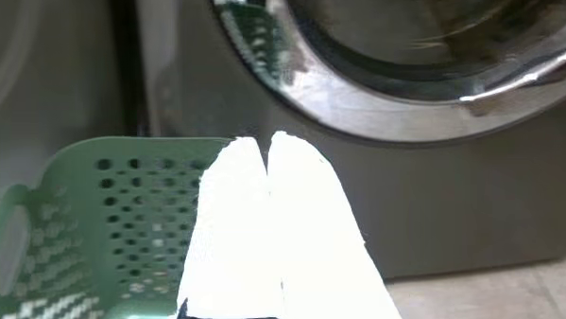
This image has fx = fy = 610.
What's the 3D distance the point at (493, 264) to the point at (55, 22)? Approx. 0.735 meters
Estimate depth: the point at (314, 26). Approx. 0.666 meters
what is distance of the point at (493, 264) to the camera Approx. 0.988 meters
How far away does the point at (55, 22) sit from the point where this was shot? Approx. 0.642 meters
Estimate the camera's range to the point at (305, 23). Approx. 0.656 meters
